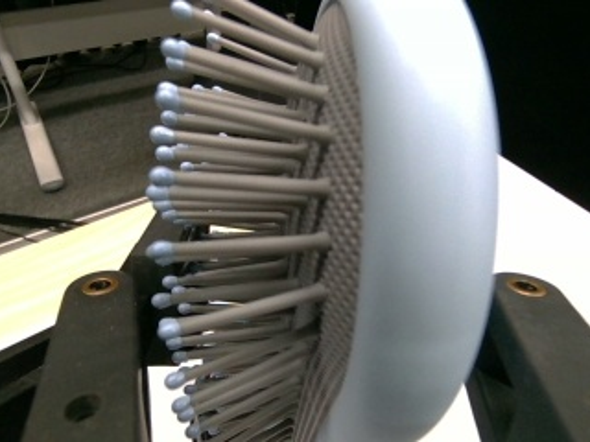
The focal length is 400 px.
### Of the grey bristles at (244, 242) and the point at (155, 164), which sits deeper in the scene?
point at (155, 164)

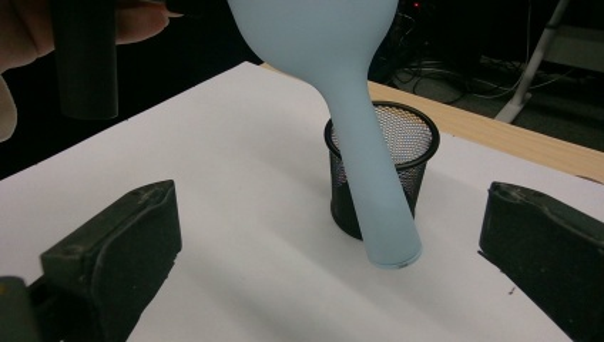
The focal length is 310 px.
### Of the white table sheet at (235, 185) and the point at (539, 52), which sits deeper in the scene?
point at (539, 52)

